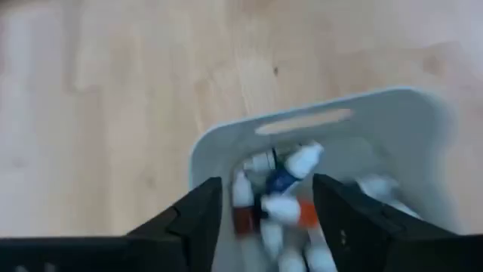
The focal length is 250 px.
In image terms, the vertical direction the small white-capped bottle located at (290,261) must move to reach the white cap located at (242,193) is up.
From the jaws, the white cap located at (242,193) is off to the left as seen in the photo.
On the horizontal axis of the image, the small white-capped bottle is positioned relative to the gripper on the right.
